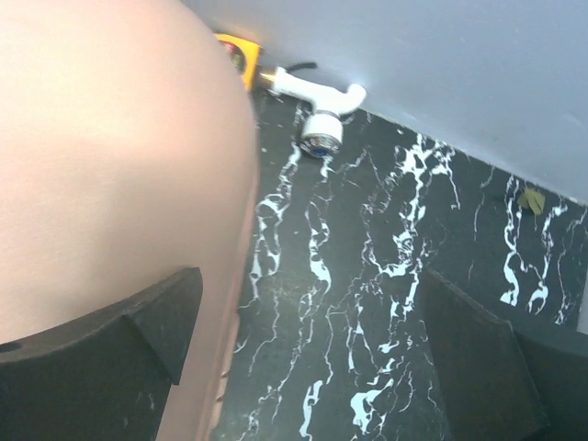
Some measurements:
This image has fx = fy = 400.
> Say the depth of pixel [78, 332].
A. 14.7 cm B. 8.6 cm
B. 8.6 cm
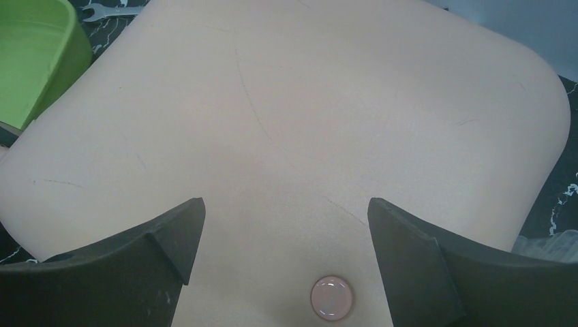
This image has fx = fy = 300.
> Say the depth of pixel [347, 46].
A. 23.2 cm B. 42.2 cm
A. 23.2 cm
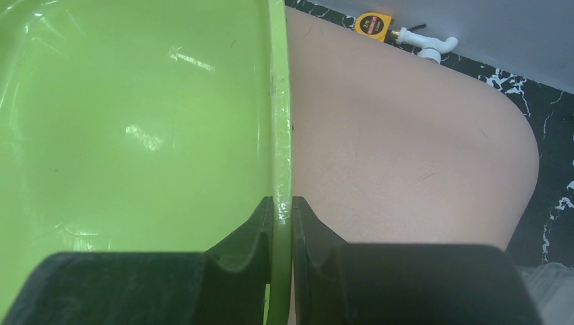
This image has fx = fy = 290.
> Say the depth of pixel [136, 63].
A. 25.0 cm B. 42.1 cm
A. 25.0 cm
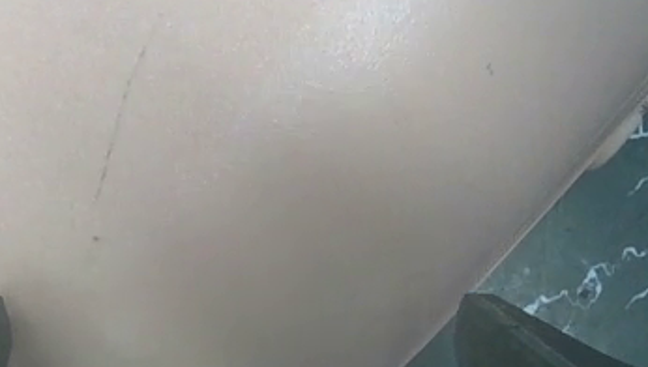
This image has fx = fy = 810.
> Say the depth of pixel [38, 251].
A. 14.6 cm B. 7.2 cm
A. 14.6 cm
